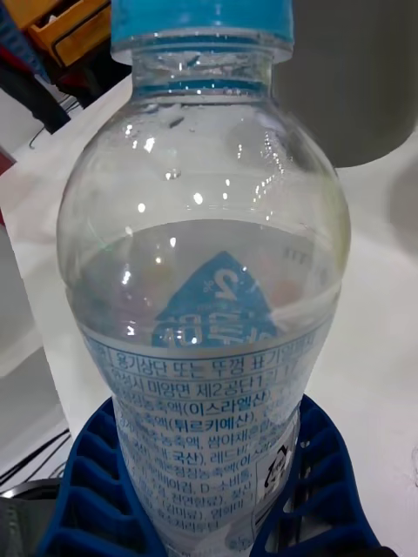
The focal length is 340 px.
Prompt: Compute the depth of the spot at pixel (387, 40) in camera coordinates.
Response: 289 mm.

Prompt: Please report the distance between the lens and the spot at pixel (38, 244).
Response: 582 mm.

Prompt: From the viewpoint of this shot, is the spot at pixel (394, 533) under 400 mm away?
Response: Yes.

Prompt: Straight-line distance, the spot at pixel (38, 244) to the spot at pixel (387, 40)?
Response: 548 mm.

Prompt: Of the spot at pixel (25, 277) and the spot at pixel (58, 163), which is a longer way from the camera?
Response: The spot at pixel (58, 163).

Prompt: How much distance separates the camera from the spot at pixel (41, 412)?
Response: 1066 mm.

Prompt: Check whether the distance from the camera to the spot at pixel (108, 392) exceeds 650 mm.
Response: No.

